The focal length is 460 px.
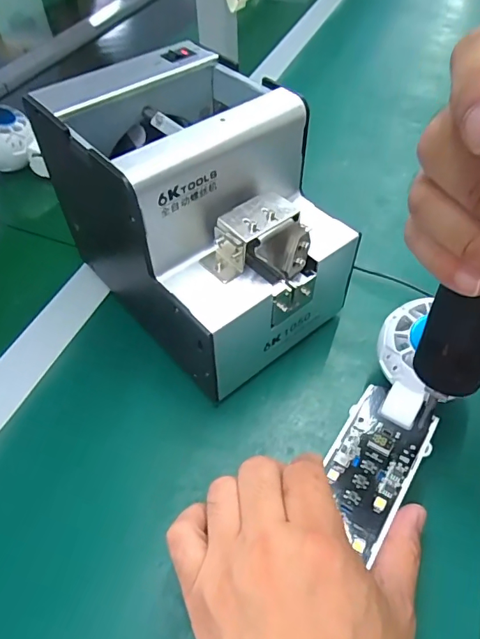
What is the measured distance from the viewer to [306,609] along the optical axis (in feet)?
0.580

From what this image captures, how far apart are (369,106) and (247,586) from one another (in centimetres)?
53.3

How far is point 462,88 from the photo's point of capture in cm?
14.0

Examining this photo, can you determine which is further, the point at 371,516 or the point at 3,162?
the point at 3,162

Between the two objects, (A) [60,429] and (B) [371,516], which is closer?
(B) [371,516]

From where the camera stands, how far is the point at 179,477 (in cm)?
28.9

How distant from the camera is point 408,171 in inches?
18.54

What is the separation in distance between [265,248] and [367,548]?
165 mm

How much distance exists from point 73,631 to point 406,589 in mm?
173

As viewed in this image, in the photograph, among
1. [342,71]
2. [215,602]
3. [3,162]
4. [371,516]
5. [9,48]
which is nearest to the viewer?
[215,602]

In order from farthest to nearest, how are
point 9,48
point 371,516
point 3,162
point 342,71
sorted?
point 9,48
point 342,71
point 3,162
point 371,516

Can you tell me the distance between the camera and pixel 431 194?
0.553ft

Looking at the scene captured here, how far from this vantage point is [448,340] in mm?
200

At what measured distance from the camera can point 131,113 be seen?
298mm

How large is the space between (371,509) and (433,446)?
5.9cm

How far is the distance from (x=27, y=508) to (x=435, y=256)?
0.886 ft

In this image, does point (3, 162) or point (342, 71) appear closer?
point (3, 162)

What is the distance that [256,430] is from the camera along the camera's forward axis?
29.8 centimetres

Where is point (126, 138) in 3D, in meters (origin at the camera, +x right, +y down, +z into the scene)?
(-0.077, -0.122, 0.312)

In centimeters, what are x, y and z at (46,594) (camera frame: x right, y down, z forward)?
(-10.7, 15.2, 25.5)

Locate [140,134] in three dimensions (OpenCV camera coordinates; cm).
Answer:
(-6.7, -12.5, 31.0)

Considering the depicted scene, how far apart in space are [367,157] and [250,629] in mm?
445

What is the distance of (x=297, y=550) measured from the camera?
0.185m
